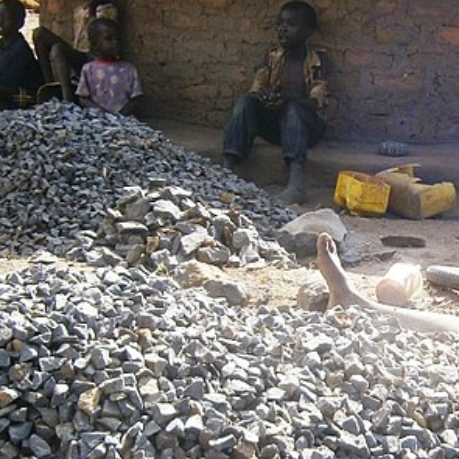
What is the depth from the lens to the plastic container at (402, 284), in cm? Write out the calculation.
Edge pixels: (375, 286), (424, 286)
True size across the line of sight: about 20.0 cm
Size in the image = 424 - 375 = 49 px
Focal length: about 990 px
Distance = focal length * true size / size in the image = 990 * 20.0 / 49 = 404.1 cm
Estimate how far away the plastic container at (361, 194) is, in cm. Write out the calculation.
Edge pixels: (333, 194), (390, 194)
True size across the line of sight: about 34.8 cm
Size in the image = 390 - 333 = 57 px
Distance = focal length * true size / size in the image = 990 * 34.8 / 57 = 604.4 cm
